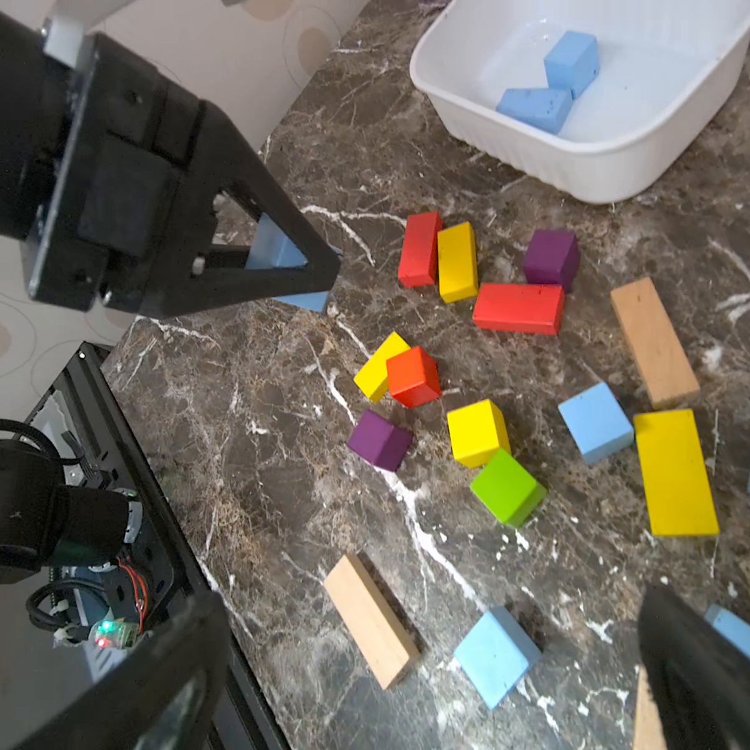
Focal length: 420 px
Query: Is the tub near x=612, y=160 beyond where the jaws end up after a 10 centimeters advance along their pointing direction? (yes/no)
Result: Yes.
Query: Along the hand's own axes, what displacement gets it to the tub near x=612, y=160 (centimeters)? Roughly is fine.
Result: right: 11; up: 8; forward: 23
